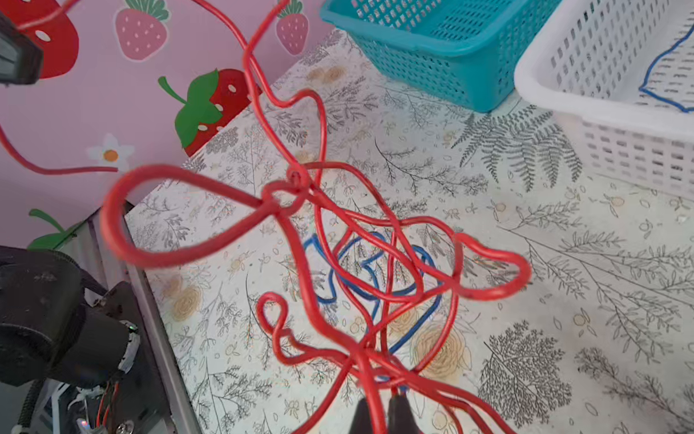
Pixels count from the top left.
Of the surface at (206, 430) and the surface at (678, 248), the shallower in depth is the surface at (678, 248).
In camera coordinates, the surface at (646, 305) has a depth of 23.4 cm.
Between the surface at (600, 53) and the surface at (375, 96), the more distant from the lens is the surface at (375, 96).
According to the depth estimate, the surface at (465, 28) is 48.5 cm from the camera.
